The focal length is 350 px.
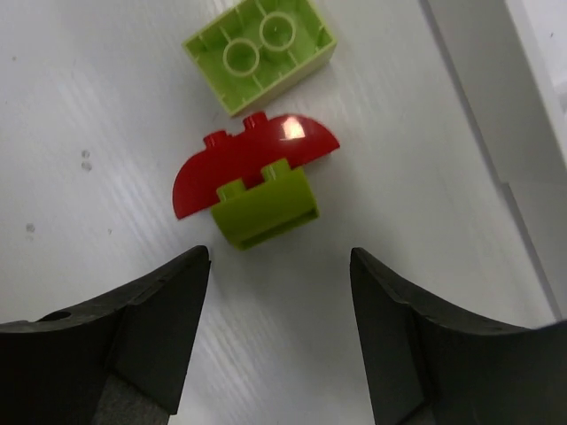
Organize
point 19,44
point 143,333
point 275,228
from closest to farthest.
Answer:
point 143,333, point 275,228, point 19,44

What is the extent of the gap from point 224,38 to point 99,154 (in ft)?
0.243

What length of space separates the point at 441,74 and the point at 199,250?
0.407 ft

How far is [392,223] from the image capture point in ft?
0.505

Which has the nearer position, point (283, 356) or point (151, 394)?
point (151, 394)

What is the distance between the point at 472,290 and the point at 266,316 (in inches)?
3.76

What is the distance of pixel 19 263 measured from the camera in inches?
6.14

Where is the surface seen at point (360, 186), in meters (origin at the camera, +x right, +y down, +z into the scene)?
(0.030, -0.010, 0.152)

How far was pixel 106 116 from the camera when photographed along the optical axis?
0.148 m

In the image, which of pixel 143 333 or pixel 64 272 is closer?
pixel 143 333

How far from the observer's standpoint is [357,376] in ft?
0.537

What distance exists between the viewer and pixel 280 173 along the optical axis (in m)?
0.110

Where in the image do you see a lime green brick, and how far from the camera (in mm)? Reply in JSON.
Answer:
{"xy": [261, 53], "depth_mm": 127}

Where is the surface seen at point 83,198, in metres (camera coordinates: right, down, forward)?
(-0.092, -0.005, 0.152)

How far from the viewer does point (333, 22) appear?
0.469ft

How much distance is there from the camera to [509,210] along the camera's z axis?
153mm

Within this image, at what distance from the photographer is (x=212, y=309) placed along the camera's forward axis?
0.522 feet

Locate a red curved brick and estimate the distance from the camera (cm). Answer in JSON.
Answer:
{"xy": [252, 169], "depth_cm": 11.7}

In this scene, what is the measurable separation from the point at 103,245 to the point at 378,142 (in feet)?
0.427
